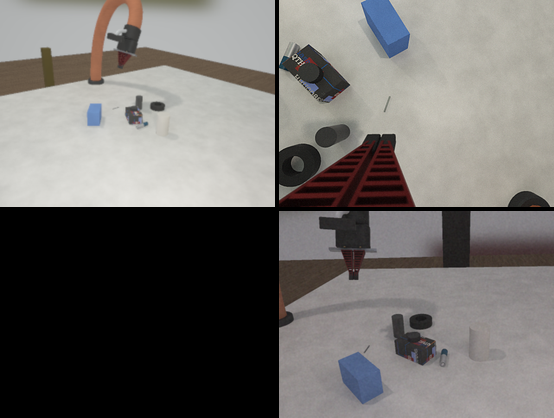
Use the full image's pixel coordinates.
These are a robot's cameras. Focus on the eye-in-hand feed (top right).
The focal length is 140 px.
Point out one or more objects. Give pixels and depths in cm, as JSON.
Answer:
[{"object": "battery", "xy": [289, 53], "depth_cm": 23.9}, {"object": "cap", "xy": [310, 73], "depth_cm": 20.7}, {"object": "block", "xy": [386, 25], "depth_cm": 22.6}, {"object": "box", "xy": [329, 79], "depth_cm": 22.2}, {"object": "cylinder", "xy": [331, 135], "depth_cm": 19.9}]

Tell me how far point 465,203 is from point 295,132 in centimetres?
34.5

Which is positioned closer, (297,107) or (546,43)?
(297,107)

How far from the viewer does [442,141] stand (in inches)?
10.93

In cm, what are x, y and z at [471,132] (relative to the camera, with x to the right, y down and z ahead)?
(11.5, 6.2, 28.8)

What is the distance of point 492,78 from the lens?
0.304m

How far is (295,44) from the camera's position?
243 millimetres

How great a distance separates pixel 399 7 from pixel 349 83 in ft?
0.619

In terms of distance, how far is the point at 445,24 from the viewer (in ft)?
0.980

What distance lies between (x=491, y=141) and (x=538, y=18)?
0.322 meters

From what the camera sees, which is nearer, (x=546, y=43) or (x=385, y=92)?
(x=385, y=92)

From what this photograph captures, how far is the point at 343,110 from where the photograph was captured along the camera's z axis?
256 millimetres

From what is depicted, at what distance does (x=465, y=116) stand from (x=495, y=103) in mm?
75

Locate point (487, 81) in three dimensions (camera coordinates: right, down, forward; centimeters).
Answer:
(15.5, -4.8, 30.2)

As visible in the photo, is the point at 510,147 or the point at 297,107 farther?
the point at 510,147

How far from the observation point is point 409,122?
0.891 feet

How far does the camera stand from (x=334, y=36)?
0.265 metres

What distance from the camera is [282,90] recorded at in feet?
0.803
